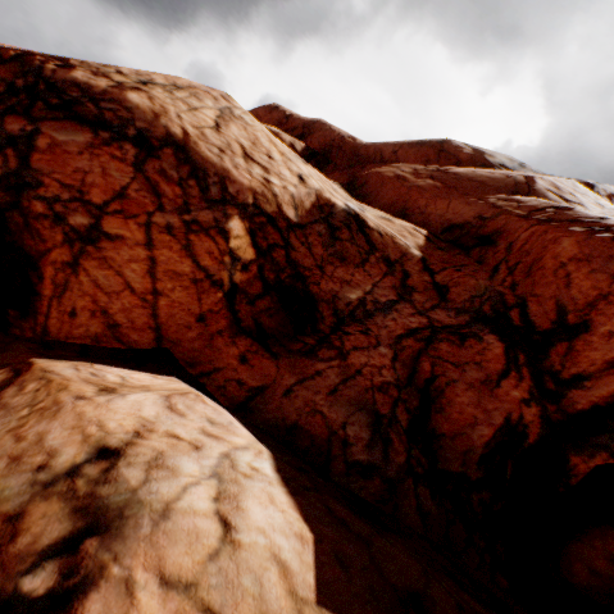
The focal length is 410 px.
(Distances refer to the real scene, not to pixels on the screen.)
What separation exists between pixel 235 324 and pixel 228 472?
13.4ft

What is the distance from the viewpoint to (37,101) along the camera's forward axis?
7850 mm

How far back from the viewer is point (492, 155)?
64.0 feet

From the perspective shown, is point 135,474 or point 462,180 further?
point 462,180

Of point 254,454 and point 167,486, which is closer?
point 167,486

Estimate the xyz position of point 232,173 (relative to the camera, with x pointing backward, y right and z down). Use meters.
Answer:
(-8.50, -1.52, -2.76)

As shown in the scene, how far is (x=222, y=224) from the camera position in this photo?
26.6 ft

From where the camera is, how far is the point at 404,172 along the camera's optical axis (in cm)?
1680

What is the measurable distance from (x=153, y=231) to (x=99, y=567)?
563 centimetres

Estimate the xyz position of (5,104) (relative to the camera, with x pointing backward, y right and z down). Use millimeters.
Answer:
(-7727, -5566, -3760)

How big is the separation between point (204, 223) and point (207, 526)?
5.55 metres

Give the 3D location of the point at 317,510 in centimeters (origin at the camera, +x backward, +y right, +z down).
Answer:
(-486, 13, 240)

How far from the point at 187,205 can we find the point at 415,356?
18.8ft

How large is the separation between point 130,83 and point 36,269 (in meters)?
4.47

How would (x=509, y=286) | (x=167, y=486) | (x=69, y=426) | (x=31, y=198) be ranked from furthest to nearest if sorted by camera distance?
(x=509, y=286), (x=31, y=198), (x=69, y=426), (x=167, y=486)

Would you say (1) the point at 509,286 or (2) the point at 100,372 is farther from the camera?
(1) the point at 509,286

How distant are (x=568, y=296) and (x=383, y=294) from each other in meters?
3.89

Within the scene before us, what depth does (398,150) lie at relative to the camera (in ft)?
68.1

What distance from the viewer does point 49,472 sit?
4.34 m

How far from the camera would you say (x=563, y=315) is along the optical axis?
8562mm

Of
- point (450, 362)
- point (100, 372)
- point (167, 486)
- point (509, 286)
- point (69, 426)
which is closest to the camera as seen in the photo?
point (167, 486)

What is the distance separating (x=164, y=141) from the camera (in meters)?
8.22

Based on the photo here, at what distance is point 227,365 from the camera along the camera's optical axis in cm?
827
